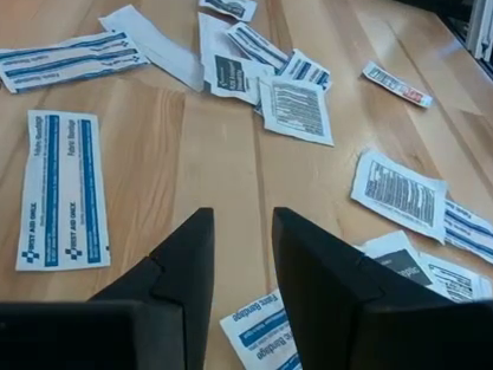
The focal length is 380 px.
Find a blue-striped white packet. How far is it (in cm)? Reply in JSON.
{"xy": [64, 227], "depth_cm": 16.0}
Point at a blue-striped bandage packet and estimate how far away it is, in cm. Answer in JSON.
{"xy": [257, 46], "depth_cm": 29.7}
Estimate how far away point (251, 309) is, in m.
0.154
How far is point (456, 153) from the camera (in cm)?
27.9
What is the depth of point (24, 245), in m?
0.150
